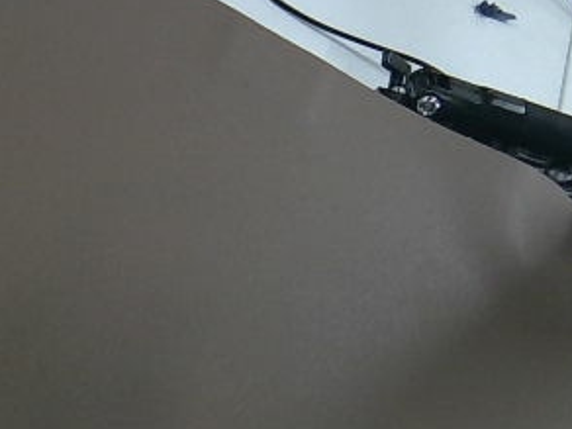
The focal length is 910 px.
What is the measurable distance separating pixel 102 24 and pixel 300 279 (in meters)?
0.120

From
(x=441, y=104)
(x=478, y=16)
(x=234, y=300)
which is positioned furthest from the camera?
(x=478, y=16)

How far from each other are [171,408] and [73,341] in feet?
0.118

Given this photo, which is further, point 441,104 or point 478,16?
point 478,16

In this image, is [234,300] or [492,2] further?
[492,2]

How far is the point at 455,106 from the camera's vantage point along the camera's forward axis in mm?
478

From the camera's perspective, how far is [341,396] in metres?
0.301

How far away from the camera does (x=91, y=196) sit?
29.8 centimetres

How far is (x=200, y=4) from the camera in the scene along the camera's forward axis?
1.204 ft

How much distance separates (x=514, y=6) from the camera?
2.157 feet

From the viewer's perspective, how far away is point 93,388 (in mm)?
264

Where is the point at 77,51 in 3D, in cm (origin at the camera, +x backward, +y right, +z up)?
(-32.7, -7.5, 5.9)

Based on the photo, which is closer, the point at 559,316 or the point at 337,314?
the point at 337,314

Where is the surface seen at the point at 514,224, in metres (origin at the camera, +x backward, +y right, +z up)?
(-0.378, 0.089, -0.004)

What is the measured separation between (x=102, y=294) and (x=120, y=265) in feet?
0.042

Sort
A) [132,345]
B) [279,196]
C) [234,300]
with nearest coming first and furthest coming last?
[132,345], [234,300], [279,196]

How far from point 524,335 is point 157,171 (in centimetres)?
14.9

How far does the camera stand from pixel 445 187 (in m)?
0.373

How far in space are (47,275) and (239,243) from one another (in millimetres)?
70

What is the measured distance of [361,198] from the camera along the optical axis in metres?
0.350

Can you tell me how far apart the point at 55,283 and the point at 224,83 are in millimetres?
113

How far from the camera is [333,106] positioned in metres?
0.369

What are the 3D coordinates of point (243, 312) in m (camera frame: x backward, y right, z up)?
(-0.302, -0.014, -0.032)
